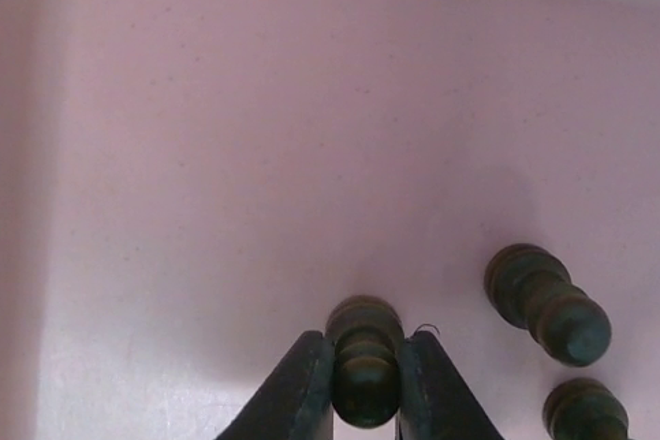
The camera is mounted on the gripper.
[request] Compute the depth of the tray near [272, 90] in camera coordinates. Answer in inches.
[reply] About 4 inches.
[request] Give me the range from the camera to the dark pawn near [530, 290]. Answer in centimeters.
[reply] About 9 centimeters.
